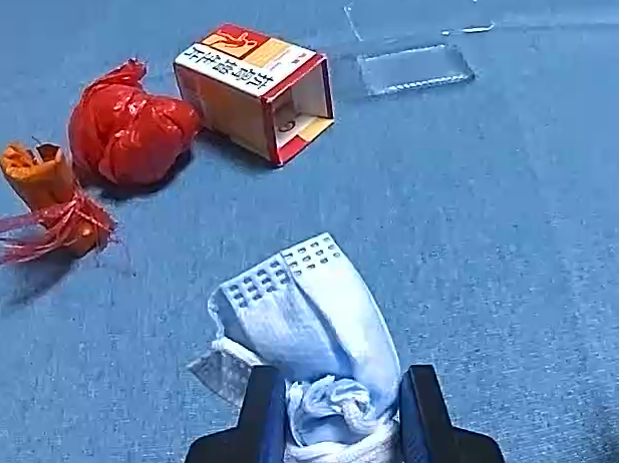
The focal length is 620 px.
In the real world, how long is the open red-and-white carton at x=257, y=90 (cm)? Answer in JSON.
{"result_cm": 9.6}
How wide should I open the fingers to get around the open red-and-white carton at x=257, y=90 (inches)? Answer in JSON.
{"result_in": 2.6}
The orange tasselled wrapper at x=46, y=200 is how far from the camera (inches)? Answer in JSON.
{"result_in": 10.9}
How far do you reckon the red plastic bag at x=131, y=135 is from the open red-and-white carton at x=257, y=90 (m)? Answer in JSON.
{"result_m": 0.071}
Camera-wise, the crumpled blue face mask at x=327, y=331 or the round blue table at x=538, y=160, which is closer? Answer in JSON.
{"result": "crumpled blue face mask"}
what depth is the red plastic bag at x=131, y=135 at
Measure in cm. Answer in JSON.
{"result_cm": 31.3}
